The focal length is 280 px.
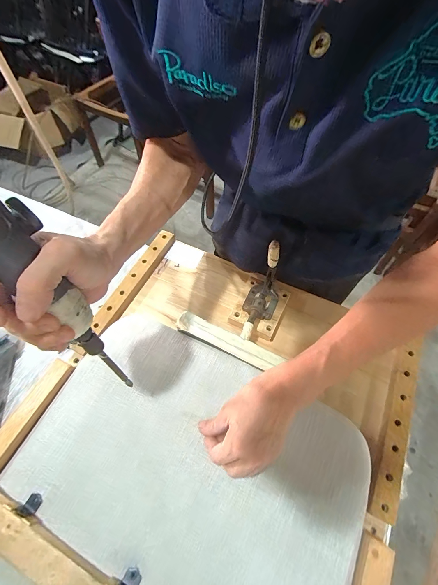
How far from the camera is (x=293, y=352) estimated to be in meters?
0.48

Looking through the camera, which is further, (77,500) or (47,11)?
(47,11)

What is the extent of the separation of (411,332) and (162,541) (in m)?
0.36

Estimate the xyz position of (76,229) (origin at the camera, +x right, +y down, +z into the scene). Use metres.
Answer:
(-0.336, -0.148, 0.655)

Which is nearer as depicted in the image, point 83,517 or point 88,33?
point 83,517

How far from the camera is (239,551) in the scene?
315mm

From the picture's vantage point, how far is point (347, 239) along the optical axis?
16.34 inches

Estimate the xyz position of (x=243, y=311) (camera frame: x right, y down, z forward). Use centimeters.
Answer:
(4.4, 3.5, 50.8)

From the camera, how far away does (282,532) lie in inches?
12.77

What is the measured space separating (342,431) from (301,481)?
8.4cm

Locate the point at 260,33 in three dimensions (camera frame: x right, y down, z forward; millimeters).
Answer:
(22, -141, 151)

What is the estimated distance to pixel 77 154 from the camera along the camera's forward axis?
1.85m

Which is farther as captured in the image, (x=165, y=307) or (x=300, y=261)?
(x=165, y=307)

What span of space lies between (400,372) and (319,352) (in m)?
0.25

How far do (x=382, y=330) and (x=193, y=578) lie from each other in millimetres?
341

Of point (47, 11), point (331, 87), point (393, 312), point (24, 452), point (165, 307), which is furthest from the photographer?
point (47, 11)

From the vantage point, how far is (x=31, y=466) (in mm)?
365

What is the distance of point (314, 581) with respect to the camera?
0.30 meters

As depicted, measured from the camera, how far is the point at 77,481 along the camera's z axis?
35.1 cm

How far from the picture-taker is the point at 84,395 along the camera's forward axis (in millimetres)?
407

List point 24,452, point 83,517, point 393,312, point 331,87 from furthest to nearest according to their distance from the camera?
point 24,452
point 83,517
point 393,312
point 331,87

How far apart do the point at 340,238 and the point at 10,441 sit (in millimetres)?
543

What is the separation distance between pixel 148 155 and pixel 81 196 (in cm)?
162.4
